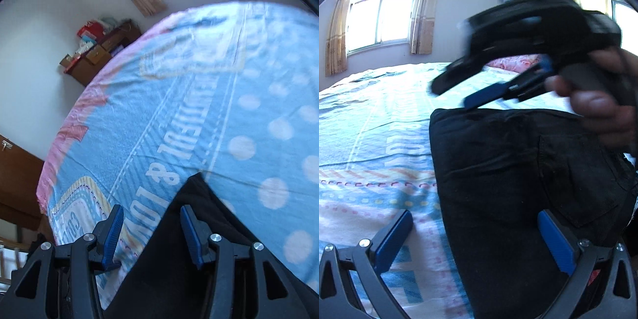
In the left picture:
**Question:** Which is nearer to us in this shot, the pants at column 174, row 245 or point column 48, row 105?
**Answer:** The pants at column 174, row 245

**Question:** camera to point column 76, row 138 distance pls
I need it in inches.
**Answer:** About 15.0 in

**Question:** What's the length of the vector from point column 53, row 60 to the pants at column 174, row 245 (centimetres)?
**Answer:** About 241.4 cm

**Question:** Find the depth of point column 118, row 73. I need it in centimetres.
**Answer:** About 43.4 cm

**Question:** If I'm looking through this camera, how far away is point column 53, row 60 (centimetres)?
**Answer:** About 135.4 cm

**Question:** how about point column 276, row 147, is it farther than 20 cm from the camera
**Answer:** No

